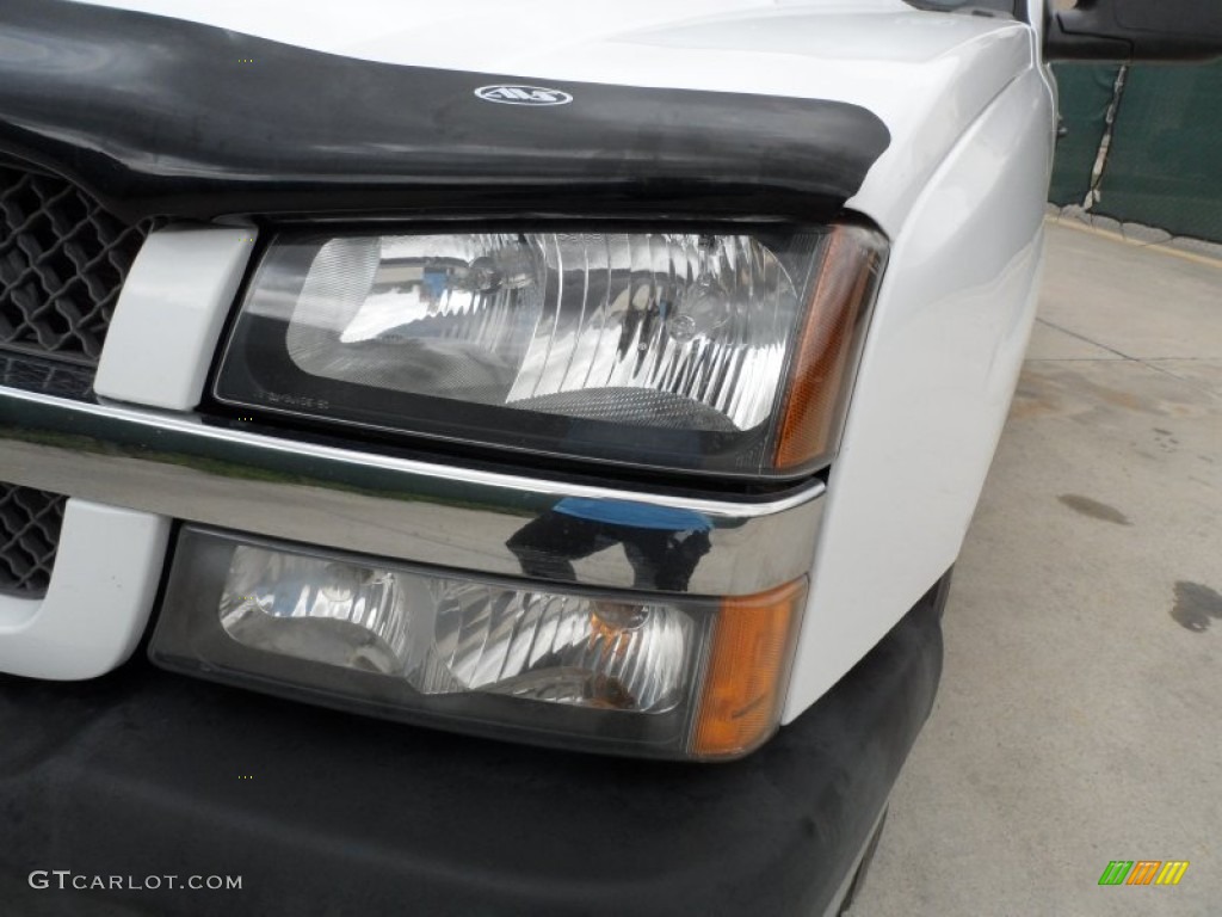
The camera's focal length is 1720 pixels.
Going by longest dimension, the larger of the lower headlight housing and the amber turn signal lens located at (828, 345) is the lower headlight housing.
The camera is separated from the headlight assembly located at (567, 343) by 1.28 meters.
